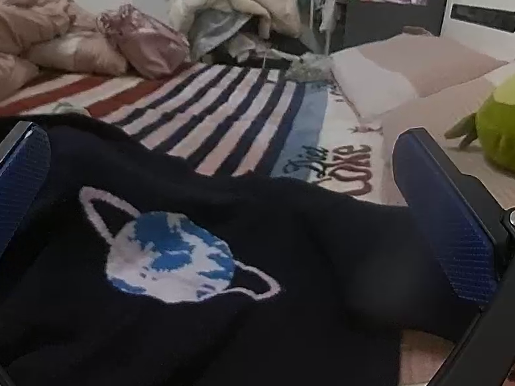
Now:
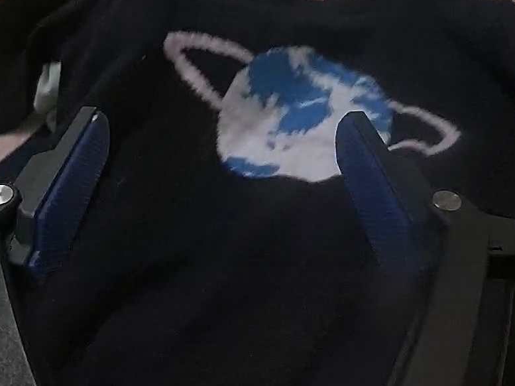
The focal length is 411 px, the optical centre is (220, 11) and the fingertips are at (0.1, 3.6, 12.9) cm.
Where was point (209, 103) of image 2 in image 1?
[104, 239]
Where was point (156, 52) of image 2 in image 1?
[73, 198]
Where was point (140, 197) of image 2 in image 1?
[49, 288]
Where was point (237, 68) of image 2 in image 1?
[127, 220]
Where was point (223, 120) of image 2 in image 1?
[111, 252]
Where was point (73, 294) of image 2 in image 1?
[0, 334]
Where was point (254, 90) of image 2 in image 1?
[137, 237]
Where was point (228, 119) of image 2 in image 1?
[115, 252]
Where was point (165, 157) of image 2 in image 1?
[68, 267]
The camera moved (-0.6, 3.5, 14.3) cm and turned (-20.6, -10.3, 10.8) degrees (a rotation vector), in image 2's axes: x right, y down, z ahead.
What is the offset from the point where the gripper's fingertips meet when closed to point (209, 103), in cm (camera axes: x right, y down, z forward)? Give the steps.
Match in image 1: (104, 239)
Lens distortion: too large to triangulate
Depth by eye ≈ 30.4 cm
Right of the camera = (x − centre x) × depth / focal length = (209 − 220) × 30.4 / 411 = -0.8 cm
Down from the camera = (y − centre y) × depth / focal length = (103 − 11) × 30.4 / 411 = 6.8 cm
From the fingertips = (right, down, depth) − fingertips = (-0.8, 6.8, 30.4) − (0.1, 3.6, 12.9) = (-0.9, 3.2, 17.5) cm
Is that point where the fingertips would close? no
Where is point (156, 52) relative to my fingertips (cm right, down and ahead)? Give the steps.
Match in image 1: (73, 198)
Lens distortion: too large to triangulate
Depth by eye ≈ 30.6 cm
Right of the camera = (x − centre x) × depth / focal length = (156 − 220) × 30.6 / 411 = -4.8 cm
Down from the camera = (y − centre y) × depth / focal length = (52 − 11) × 30.6 / 411 = 3.1 cm
From the fingertips = (right, down, depth) − fingertips = (-4.8, 3.1, 30.6) − (0.1, 3.6, 12.9) = (-4.9, -0.5, 17.7) cm
Is that point where the fingertips would close? no
